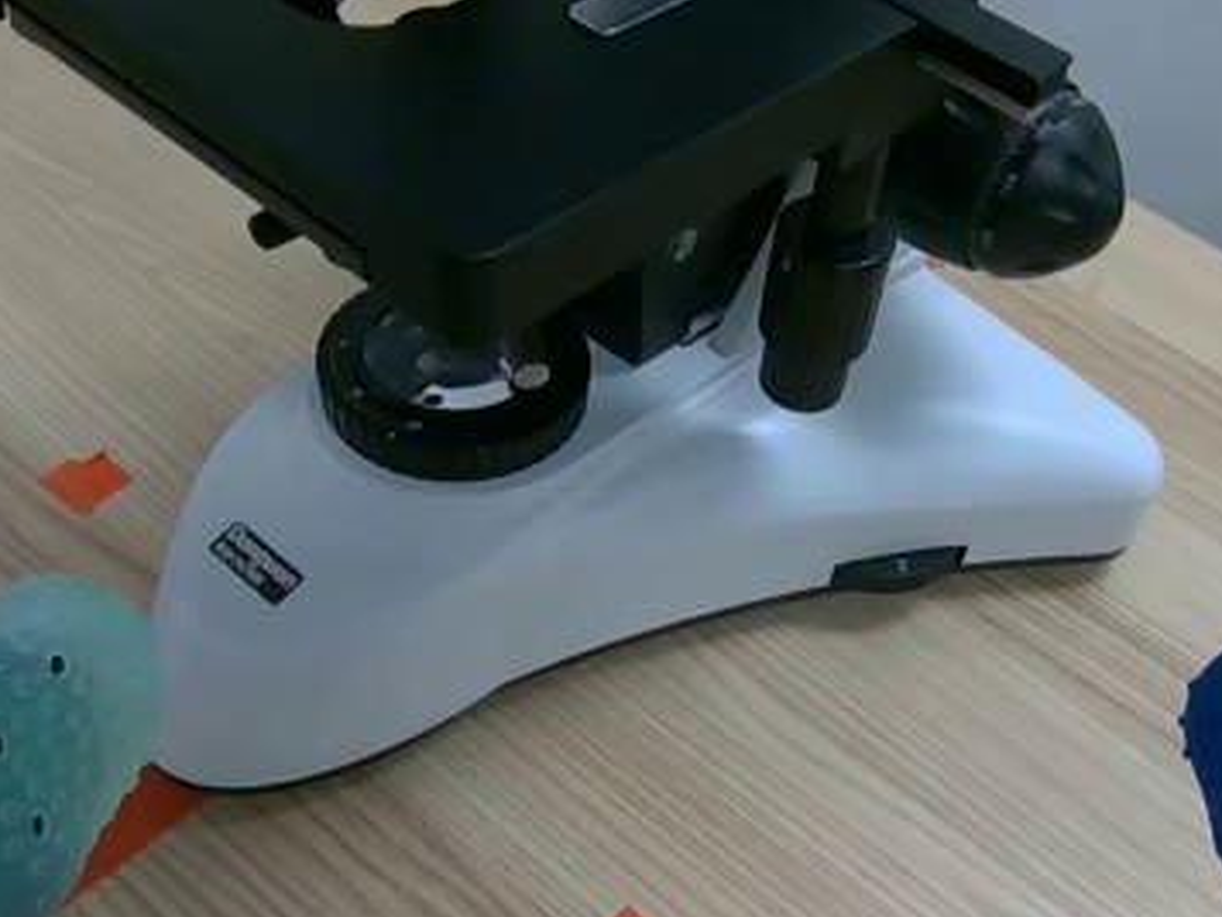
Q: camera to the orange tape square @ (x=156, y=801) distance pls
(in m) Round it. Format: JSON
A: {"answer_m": 0.33}
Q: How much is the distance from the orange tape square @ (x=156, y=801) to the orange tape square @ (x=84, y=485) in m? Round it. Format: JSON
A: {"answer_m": 0.11}
